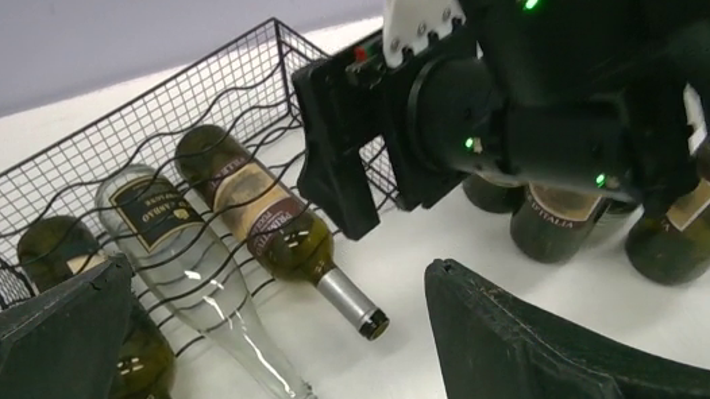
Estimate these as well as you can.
<question>To tow the wine bottle at column 556, row 220 toward the nearer side edge of the picture, do you pull it right?</question>
<answer>yes</answer>
<question>Sharing only one half of the picture, left or right, which half would mostly leave out the wine bottle at column 556, row 220?</question>
<answer>left</answer>
